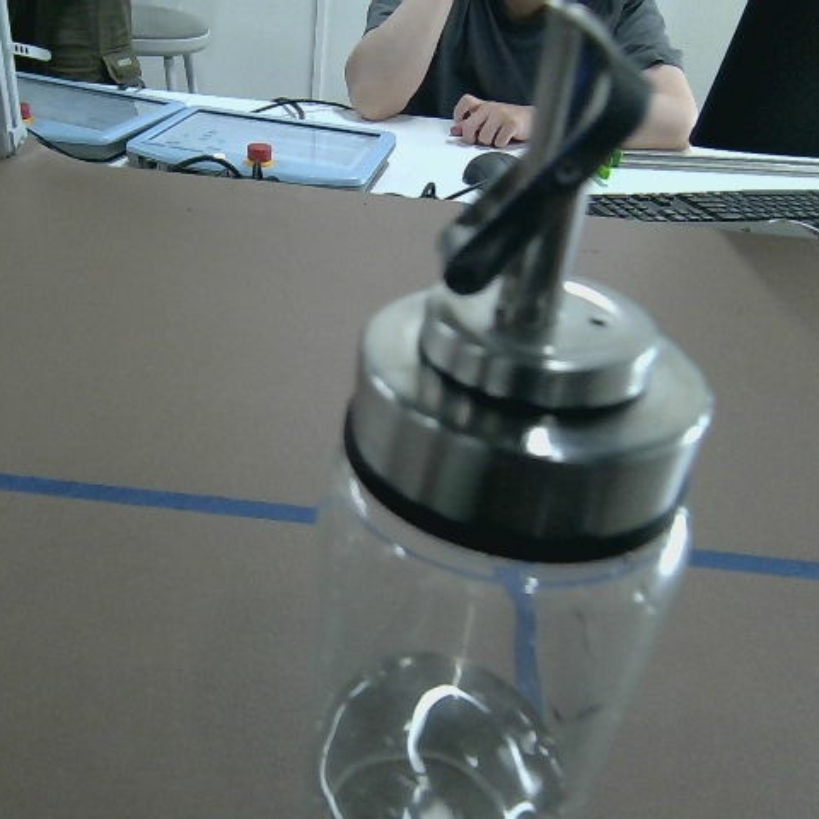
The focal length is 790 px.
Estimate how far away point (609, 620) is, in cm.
12.0
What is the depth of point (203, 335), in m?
0.44
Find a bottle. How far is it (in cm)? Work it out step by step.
Location: (507, 536)
Edges: (354, 394), (695, 452)
Size in the image = sqrt((695 - 354)^2 + (452 - 394)^2) = 346 px
Physical size: about 4.8 cm
Distance = focal length * physical size / size in the image = 790 * 4.8 / 346 = 11.0 cm
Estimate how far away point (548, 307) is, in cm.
11.0
